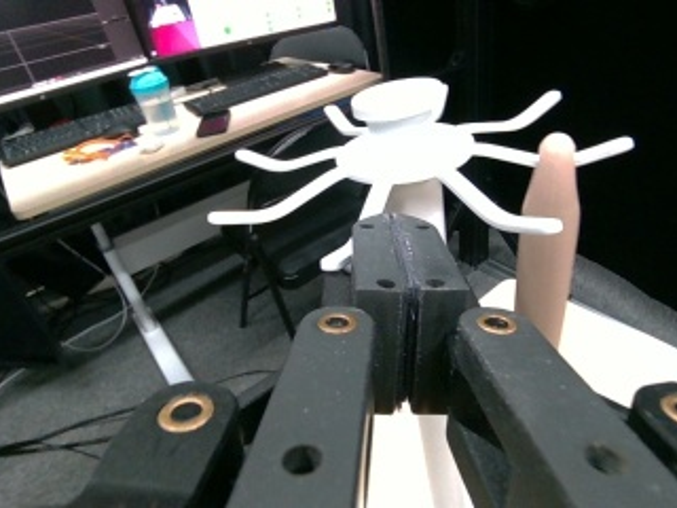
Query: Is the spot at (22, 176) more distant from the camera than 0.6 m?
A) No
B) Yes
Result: B
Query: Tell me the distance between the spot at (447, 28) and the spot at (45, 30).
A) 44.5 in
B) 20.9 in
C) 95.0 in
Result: A
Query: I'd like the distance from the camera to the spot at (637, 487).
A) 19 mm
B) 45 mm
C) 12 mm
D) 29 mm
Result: B
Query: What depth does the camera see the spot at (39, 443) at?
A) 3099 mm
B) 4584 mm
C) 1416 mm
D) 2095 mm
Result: C
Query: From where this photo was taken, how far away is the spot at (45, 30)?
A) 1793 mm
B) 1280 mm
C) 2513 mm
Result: B
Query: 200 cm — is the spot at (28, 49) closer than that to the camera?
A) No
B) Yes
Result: B
